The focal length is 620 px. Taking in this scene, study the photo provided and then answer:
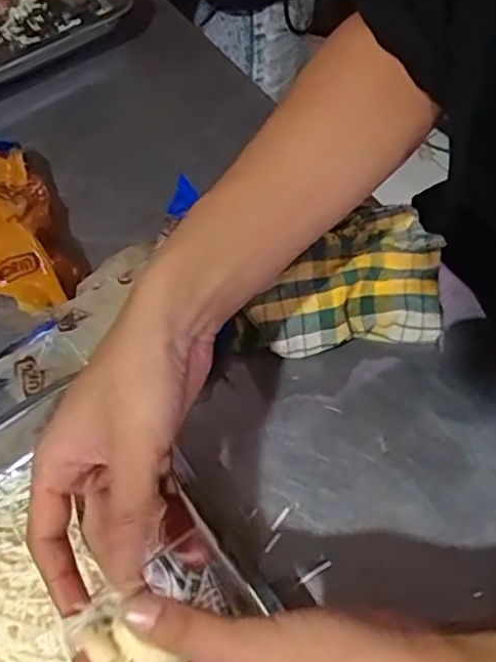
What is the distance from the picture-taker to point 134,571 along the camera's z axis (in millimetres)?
281

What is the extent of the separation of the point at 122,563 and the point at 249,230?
0.17 metres

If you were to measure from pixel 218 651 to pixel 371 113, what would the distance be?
0.918 feet

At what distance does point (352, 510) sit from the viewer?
42.8cm

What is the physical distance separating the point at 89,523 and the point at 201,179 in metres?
0.35

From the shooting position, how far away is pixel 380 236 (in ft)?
1.55

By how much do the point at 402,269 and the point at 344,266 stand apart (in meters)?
0.05

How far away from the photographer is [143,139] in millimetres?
608

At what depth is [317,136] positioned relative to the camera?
338mm

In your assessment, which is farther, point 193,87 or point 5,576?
point 193,87

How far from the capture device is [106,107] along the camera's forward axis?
0.62m

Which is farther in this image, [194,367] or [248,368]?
[248,368]

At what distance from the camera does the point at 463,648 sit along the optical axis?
10.09 inches

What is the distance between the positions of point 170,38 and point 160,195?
0.717ft

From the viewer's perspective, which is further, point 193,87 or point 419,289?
point 193,87

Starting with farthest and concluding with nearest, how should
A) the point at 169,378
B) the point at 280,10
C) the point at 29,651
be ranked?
the point at 280,10 > the point at 29,651 > the point at 169,378

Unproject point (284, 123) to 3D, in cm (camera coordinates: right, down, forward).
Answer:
(2.2, -11.8, 34.3)

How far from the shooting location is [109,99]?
630mm

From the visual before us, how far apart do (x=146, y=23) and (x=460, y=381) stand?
0.51 meters

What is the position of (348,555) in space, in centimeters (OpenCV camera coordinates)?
(6.9, 14.8, 41.5)

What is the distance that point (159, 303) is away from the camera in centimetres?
30.8

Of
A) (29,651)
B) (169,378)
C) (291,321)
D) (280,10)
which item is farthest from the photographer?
(280,10)

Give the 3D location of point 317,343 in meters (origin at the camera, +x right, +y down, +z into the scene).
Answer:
(0.053, 0.008, 0.458)
